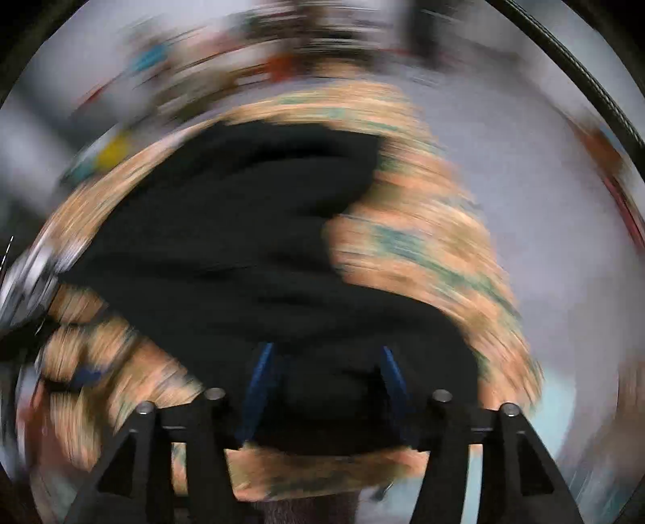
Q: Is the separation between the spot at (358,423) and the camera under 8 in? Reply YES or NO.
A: YES
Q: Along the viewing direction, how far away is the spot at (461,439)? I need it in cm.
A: 4.8 cm
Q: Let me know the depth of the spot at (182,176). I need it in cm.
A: 24.1 cm
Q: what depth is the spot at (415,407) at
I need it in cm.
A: 6.6 cm
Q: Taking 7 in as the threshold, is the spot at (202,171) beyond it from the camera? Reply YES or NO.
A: YES
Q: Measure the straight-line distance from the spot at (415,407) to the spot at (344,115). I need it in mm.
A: 352 mm
